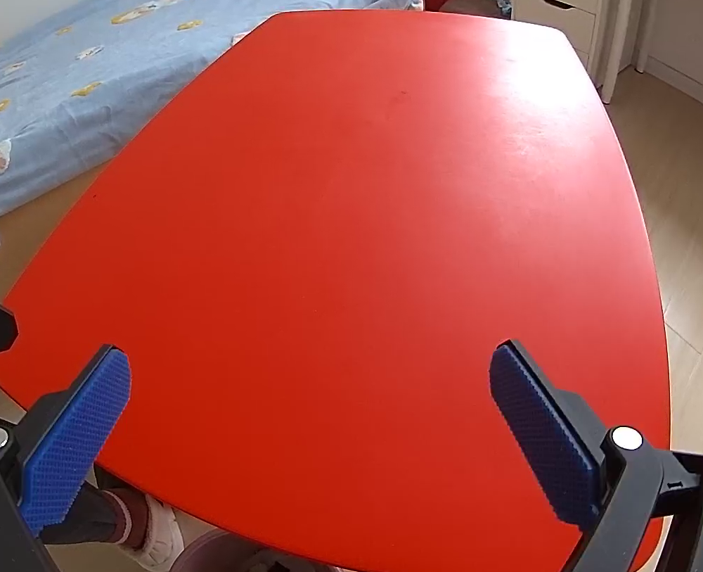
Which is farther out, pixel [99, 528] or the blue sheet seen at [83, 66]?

the blue sheet seen at [83, 66]

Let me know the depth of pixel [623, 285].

27.5cm

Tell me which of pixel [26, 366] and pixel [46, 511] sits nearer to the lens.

pixel [46, 511]

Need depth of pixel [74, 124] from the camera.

59.2cm

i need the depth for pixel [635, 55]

141.3cm

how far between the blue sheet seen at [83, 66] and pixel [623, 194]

108.7cm

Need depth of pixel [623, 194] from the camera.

32.8cm

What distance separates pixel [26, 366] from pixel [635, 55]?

217.3cm

